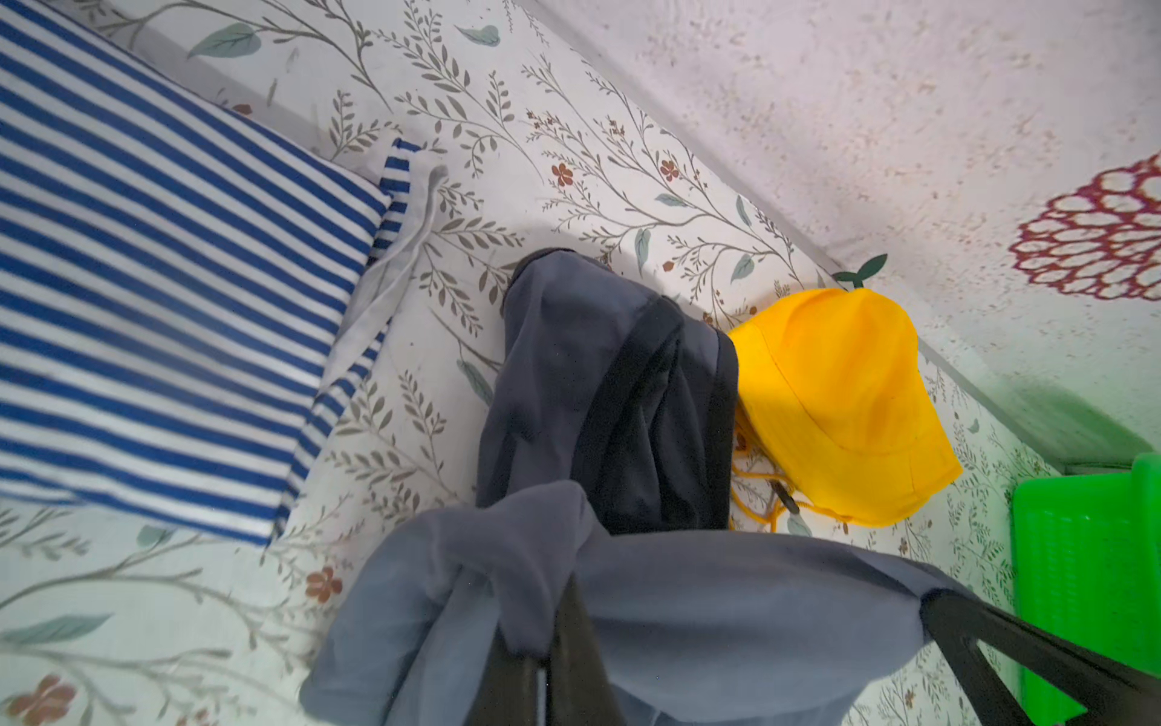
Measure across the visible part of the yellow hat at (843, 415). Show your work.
Actual size ≈ 18.9 cm
Edges: (802, 292), (880, 525)
Size in pixels = √((880 − 802)² + (525 − 292)²) = 246 px
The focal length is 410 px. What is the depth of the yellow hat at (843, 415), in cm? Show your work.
Distance = focal length × actual size ÷ size in pixels = 410 × 18.9 ÷ 246 = 31.5 cm
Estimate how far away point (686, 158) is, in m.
0.301
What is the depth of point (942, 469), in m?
0.354
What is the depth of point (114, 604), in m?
0.154
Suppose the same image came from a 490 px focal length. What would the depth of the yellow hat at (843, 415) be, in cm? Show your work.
Distance = focal length × actual size ÷ size in pixels = 490 × 18.9 ÷ 246 = 37.6 cm
